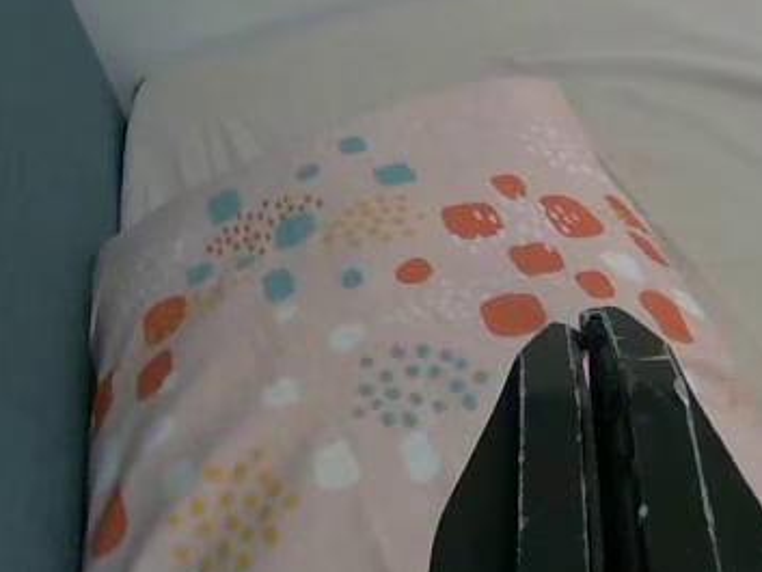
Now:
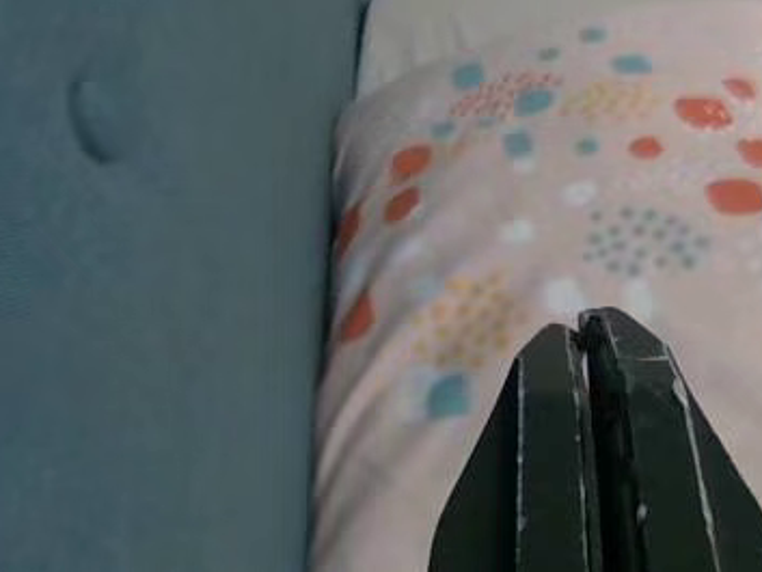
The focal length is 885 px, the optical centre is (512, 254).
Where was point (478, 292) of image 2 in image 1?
[241, 475]
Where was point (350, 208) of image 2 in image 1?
[103, 379]
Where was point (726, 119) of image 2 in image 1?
[497, 224]
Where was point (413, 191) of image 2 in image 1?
[167, 354]
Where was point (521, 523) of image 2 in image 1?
on the gripper
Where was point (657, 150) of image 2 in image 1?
[426, 271]
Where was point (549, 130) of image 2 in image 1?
[311, 263]
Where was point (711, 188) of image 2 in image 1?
[486, 309]
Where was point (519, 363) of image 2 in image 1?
on the gripper
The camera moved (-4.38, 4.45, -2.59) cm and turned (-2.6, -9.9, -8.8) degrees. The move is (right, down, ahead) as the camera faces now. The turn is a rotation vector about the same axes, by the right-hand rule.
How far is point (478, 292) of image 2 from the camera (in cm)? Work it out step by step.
Same point in image 1: (241, 475)
Lens distortion: small
Without the rotation = (241, 475) rotated by (2.6, 9.9, 8.8) degrees = (377, 395)
Parallax in y = 395 - 292 = 103 px
Pixels from centre = 395 - 254 = 141 px
Depth = (focal length * move down - pixels from centre * move ahead) / parallax = (885 * 4.45 - 141 * (-2.59)) / 103 = (3938.25 - (-365.19)) / 103 = 4303.44 / 103 = 41.8 cm
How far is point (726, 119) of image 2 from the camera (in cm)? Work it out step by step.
Same point in image 1: (497, 224)
Lens distortion: small
Without the rotation = (497, 224) rotated by (2.6, 9.9, 8.8) degrees = (659, 193)
Parallax in y = 193 - 119 = 74 px
Pixels from centre = 193 - 254 = -61 px
Depth = (focal length * move down - pixels from centre * move ahead) / parallax = (885 * 4.45 - (-61) * (-2.59)) / 74 = (3938.25 - 157.99) / 74 = 3780.26 / 74 = 51.1 cm
